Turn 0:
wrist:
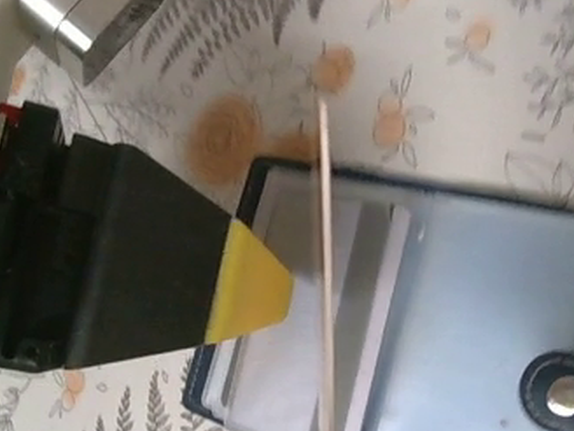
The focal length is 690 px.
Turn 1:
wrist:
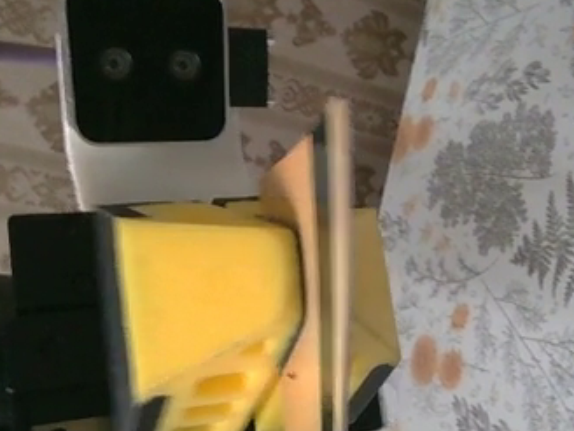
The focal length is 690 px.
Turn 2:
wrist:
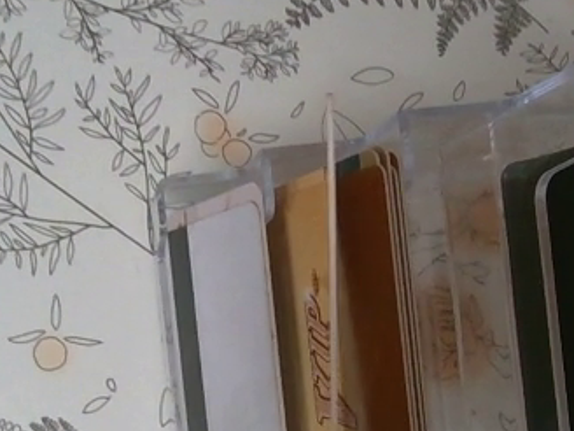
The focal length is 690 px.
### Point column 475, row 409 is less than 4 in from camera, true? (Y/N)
N

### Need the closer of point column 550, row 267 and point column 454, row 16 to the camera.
point column 550, row 267

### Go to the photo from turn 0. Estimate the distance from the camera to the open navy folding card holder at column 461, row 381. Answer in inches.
7.7 in

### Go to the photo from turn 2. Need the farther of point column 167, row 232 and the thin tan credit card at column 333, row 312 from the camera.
point column 167, row 232

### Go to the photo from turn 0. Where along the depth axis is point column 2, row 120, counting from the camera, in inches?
6.6 in

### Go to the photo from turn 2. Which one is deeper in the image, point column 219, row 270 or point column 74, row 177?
point column 74, row 177

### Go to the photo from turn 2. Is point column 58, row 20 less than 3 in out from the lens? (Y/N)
N

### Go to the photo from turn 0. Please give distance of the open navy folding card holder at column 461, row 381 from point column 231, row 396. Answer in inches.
3.5 in

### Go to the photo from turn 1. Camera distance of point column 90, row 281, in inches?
6.9 in

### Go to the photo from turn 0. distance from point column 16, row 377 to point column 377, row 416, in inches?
8.2 in

